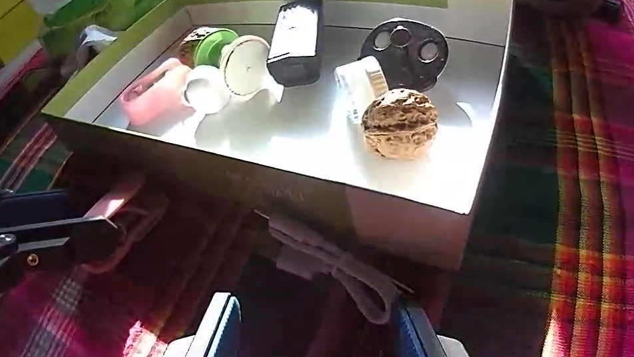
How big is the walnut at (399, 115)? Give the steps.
Physical span ≈ 2.7 cm
Endpoints: (399, 89), (399, 158)
Span in the image = 158 − 89 = 69 px
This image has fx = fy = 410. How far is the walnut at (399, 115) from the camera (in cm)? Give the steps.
Distance from the camera = focal length × physical span / span in the image = 410 × 2.7 / 69 = 16.0 cm
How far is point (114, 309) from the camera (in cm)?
15.6
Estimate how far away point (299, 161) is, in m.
0.18
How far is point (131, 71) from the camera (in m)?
0.26
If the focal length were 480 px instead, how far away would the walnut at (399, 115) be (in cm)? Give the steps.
Distance from the camera = focal length × physical span / span in the image = 480 × 2.7 / 69 = 18.8 cm
